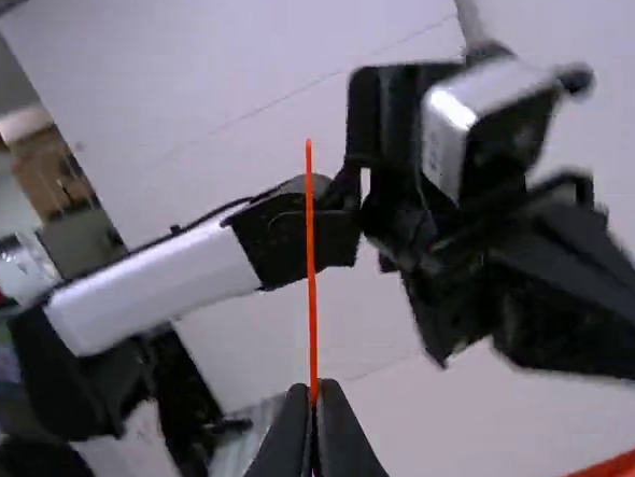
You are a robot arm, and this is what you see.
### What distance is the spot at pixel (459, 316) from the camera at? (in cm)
18.9 cm

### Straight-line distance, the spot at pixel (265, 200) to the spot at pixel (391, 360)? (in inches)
29.7 in

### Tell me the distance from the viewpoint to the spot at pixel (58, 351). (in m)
0.326 m

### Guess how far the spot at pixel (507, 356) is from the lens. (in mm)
191 mm

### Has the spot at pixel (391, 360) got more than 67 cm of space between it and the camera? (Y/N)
Y

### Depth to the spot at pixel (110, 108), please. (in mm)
782 mm

